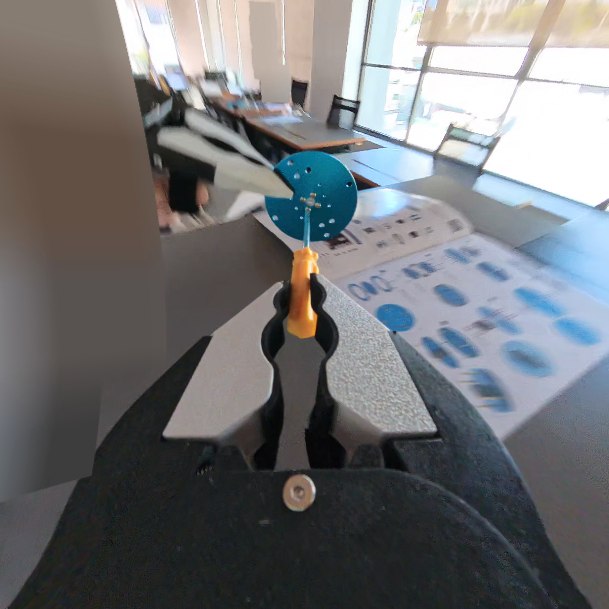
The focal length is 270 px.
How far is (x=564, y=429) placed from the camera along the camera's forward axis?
0.667ft

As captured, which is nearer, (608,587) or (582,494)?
(608,587)

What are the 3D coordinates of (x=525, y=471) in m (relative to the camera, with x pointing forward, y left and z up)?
(0.182, -0.148, -0.112)

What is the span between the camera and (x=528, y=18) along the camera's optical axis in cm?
248.8

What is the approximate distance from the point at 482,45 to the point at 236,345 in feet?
14.075

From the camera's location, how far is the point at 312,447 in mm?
193

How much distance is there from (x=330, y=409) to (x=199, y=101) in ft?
18.584

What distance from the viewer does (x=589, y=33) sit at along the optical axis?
7.288 ft

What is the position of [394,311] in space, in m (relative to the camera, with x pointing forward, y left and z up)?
(0.292, -0.096, -0.008)

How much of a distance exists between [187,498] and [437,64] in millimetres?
4665

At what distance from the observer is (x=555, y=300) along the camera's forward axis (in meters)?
0.308

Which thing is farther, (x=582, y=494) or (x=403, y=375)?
(x=582, y=494)

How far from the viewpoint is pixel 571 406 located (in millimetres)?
216

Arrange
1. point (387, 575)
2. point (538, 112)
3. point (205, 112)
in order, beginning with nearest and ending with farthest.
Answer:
point (387, 575), point (205, 112), point (538, 112)

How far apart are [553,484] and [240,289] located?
0.998 feet

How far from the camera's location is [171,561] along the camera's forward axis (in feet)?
0.138

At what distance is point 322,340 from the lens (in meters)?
0.106

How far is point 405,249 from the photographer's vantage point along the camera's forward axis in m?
0.375

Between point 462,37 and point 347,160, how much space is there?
2464 millimetres

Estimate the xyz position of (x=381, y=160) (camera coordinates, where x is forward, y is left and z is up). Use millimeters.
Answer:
(2092, -590, 1108)

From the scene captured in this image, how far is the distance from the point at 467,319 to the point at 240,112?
397.4 cm

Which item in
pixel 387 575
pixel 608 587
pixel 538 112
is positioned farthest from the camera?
pixel 538 112
